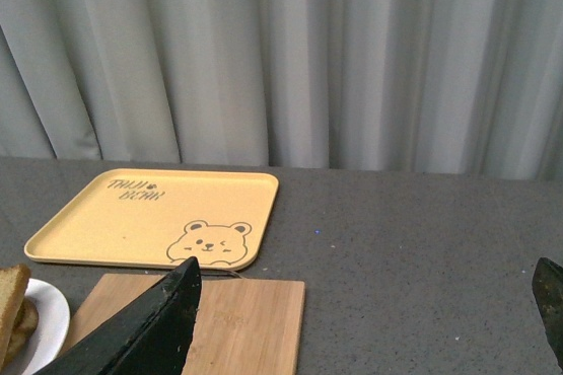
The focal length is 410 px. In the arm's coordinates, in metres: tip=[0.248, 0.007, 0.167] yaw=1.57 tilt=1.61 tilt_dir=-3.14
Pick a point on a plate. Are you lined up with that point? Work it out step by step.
Plate: pixel (44, 345)
Spot straight below the gripper: below the image
Offset right in the image ≈ -0.291 m
Offset up in the image ≈ 0.189 m
Image right, in the arm's axes = (cos(yaw), sin(yaw)) = (cos(1.57), sin(1.57)) = (0.001, 1.000)
Image up, in the arm's axes = (-sin(yaw), cos(yaw)) = (-1.000, 0.001)
Move = offset right * image right + offset up * image up = -0.291 * (0.001, 1.000) + 0.189 * (-1.000, 0.001) = (-0.189, -0.291) m
Goal = tip + move = (0.248, 0.007) + (-0.189, -0.291) = (0.059, -0.284) m
Length of the move = sqrt((-0.189)^2 + (-0.291)^2) = 0.347 m
Lined up (within 0.02 m)? 0.347 >= 0.02, so no
